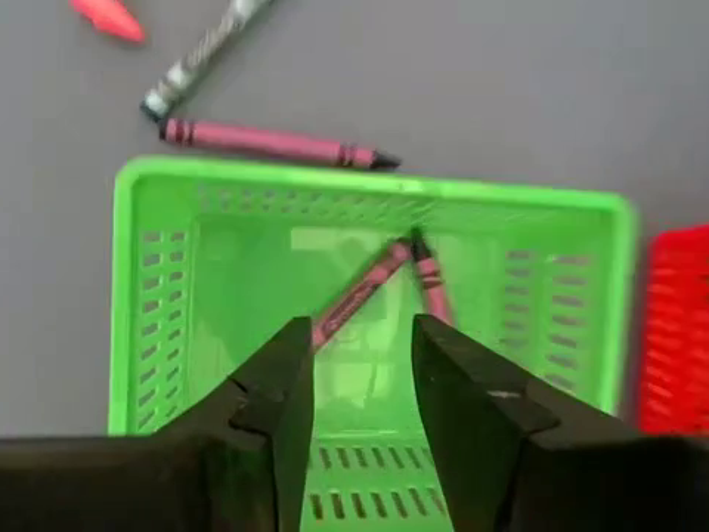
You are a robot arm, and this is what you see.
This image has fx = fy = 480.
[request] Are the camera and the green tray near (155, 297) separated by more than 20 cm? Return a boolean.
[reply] False
